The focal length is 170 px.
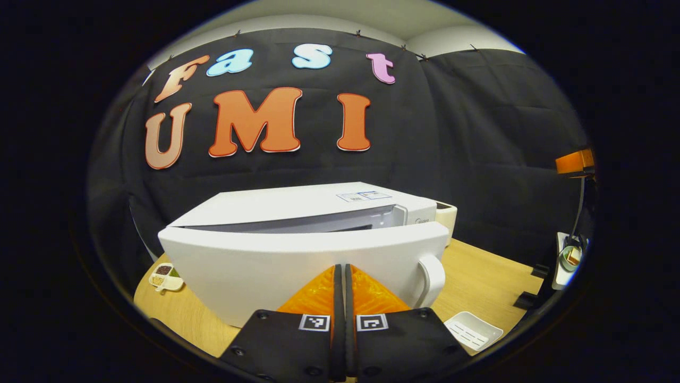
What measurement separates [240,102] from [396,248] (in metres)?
0.719

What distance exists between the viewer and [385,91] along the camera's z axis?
696mm

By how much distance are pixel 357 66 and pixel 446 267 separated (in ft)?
3.305

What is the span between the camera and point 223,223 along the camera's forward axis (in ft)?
0.524

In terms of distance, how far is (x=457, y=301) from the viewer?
0.227 metres

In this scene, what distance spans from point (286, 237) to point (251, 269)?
0.047 metres

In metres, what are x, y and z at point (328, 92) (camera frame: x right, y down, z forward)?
(-0.052, -0.486, 0.591)

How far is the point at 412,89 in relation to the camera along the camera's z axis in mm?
758

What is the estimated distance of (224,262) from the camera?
0.113m

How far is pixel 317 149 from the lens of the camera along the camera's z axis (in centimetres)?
62.0

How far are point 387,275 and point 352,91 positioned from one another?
2.574ft

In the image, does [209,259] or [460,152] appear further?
[460,152]

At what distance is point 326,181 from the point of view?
652 millimetres

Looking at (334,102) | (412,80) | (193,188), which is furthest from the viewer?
(412,80)

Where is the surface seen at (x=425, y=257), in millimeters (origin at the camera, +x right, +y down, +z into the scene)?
(85, 70, 144)

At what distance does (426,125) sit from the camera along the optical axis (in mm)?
809

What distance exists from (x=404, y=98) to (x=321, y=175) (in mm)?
676

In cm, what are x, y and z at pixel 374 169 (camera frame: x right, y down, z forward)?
(14.8, -12.8, 71.5)

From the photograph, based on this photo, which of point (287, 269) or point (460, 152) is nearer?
point (287, 269)

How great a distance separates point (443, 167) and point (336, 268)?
982 mm

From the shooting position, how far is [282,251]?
121 millimetres

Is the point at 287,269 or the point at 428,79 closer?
the point at 287,269

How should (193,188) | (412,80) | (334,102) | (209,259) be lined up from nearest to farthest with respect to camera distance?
(209,259)
(193,188)
(334,102)
(412,80)
